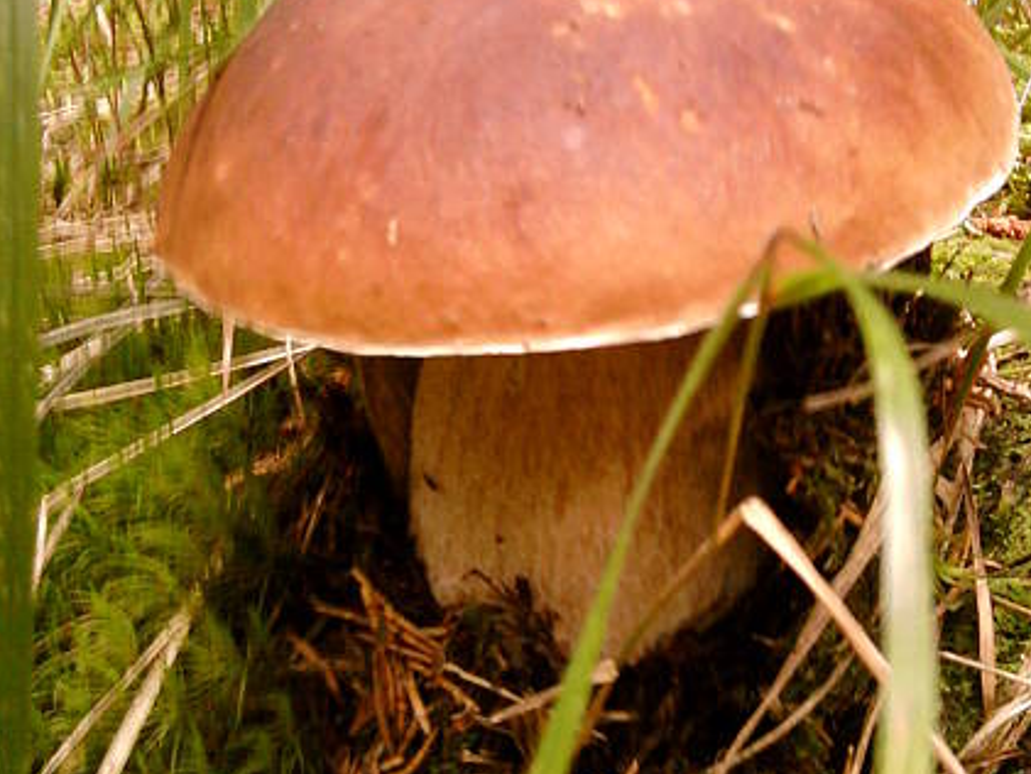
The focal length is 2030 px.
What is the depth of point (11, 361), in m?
0.257
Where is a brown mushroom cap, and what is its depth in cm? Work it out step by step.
Location: (579, 113)
Edges: (167, 194), (983, 40)
Apparent span = √((983 - 167)² + (194 - 40)²) = 830 px
Physical span ≈ 12.2 cm
Depth = focal length · physical span / apparent span = 2030 · 12.2 / 830 = 29.8 cm
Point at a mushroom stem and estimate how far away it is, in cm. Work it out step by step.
Location: (576, 481)
Edges: (366, 378), (757, 549)
Apparent span = √((757 - 366)² + (549 - 378)²) = 427 px
Physical span ≈ 7.7 cm
Depth = focal length · physical span / apparent span = 2030 · 7.7 / 427 = 36.6 cm
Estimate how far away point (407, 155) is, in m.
0.294
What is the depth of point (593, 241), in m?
0.282
